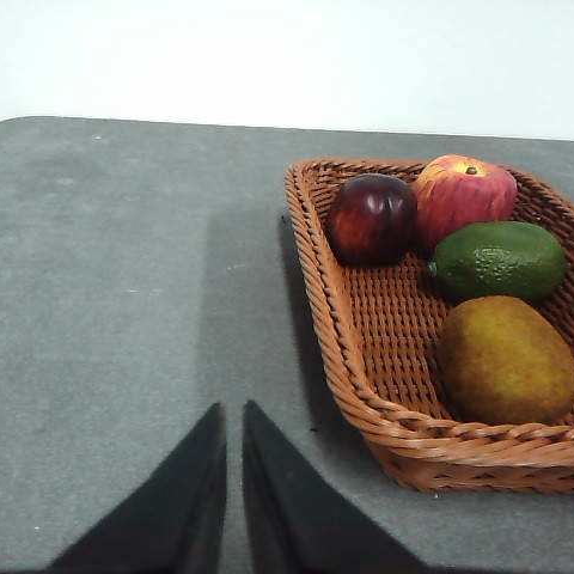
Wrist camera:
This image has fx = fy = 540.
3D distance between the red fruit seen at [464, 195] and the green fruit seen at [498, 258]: 59 mm.
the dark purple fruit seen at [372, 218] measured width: 60 mm.
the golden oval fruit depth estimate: 248 mm.
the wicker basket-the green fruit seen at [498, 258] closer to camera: The wicker basket.
